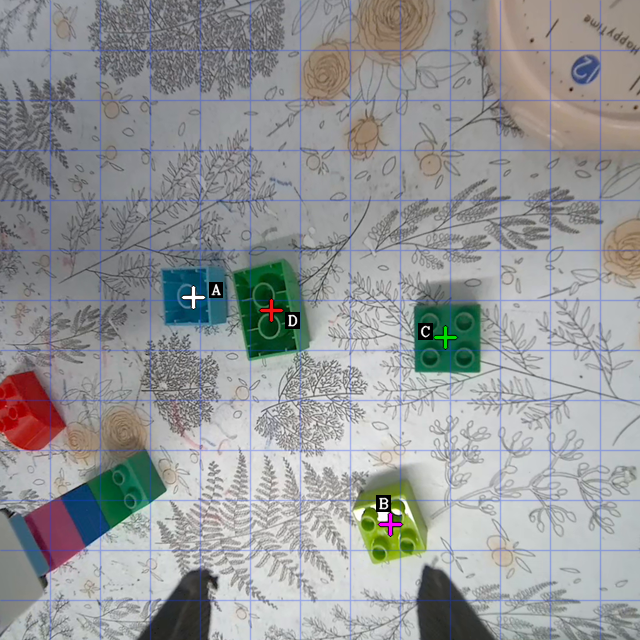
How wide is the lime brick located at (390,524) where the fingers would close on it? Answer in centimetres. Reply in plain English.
A grasp on the lime brick located at (390,524) requires a jaw opening of about 3cm.
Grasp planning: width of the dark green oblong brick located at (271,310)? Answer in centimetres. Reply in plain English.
The width across the dark green oblong brick located at (271,310) works out to 4cm.
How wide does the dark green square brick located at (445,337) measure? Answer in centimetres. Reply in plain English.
Edge to edge, the dark green square brick located at (445,337) spans 3cm.
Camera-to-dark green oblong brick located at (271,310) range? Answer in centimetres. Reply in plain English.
Seen from the camera, the dark green oblong brick located at (271,310) lies at a depth of 23cm.
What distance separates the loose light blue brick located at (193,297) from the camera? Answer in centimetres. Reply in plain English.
In this image, the depth of the loose light blue brick located at (193,297) is roughly 25cm.
